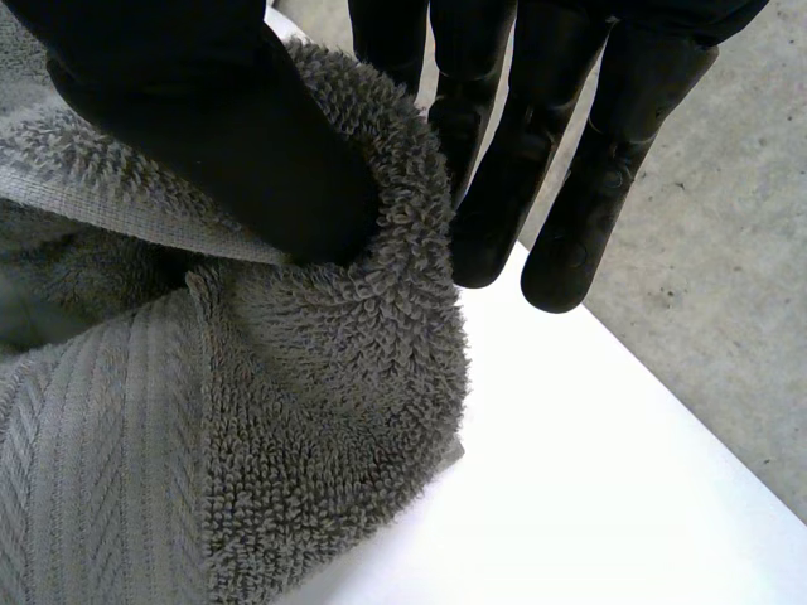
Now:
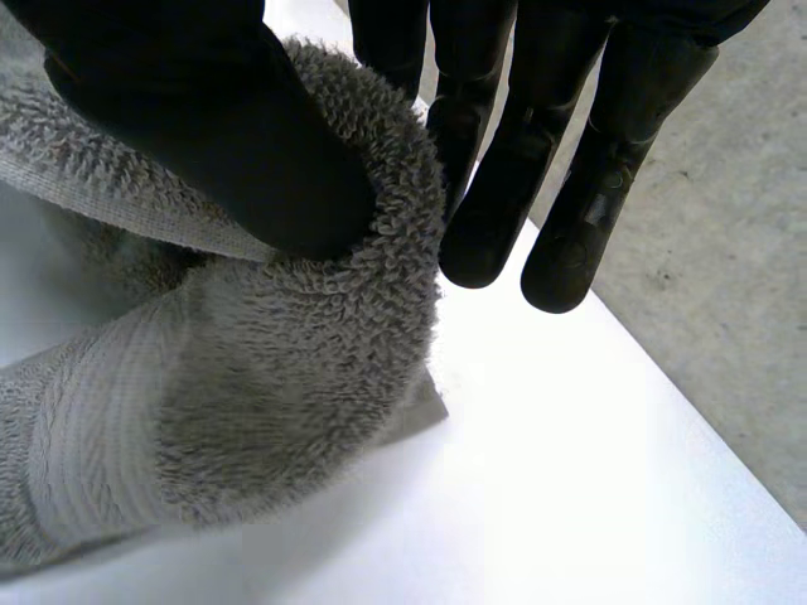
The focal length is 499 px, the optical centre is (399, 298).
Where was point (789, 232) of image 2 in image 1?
[797, 238]
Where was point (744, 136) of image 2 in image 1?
[740, 143]
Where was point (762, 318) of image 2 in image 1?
[776, 331]
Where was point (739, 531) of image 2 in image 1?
[788, 572]
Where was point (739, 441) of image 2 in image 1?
[765, 468]
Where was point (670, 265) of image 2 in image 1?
[673, 281]
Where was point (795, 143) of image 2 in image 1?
[793, 147]
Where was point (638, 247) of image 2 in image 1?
[637, 264]
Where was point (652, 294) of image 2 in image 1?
[656, 313]
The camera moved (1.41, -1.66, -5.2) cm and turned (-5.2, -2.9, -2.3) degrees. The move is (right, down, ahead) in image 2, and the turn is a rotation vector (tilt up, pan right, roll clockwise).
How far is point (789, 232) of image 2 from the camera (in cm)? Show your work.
Same point in image 1: (797, 238)
Lens distortion: small
Without the rotation = (797, 238) rotated by (5.2, 2.9, 2.3) degrees = (849, 205)
Shift in x = 849 − 789 = 60 px
Pixels from centre = 849 − 399 = 450 px
Depth = (focal length × move right − pixels from centre × move ahead) ÷ shift = (499 × 1.41 − 450 × (-5.2)) ÷ 60 = (703.59 − (-2340)) ÷ 60 = 3043.59 ÷ 60 = 50.7 cm
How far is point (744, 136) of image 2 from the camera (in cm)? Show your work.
Same point in image 1: (740, 143)
Lens distortion: small
Without the rotation = (740, 143) rotated by (5.2, 2.9, 2.3) degrees = (798, 100)
Shift in x = 798 − 744 = 54 px
Pixels from centre = 798 − 399 = 399 px
Depth = (focal length × move right − pixels from centre × move ahead) ÷ shift = (499 × 1.41 − 399 × (-5.2)) ÷ 54 = (703.59 − (-2074.8)) ÷ 54 = 2778.39 ÷ 54 = 51.5 cm
